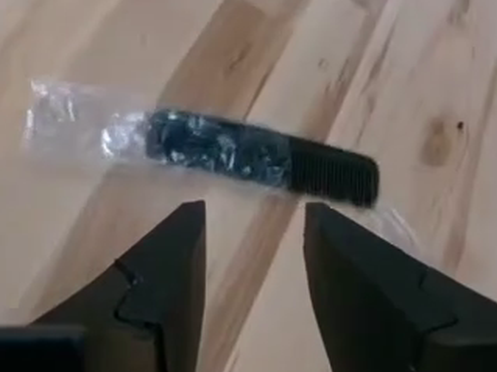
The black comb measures 29 millimetres across.
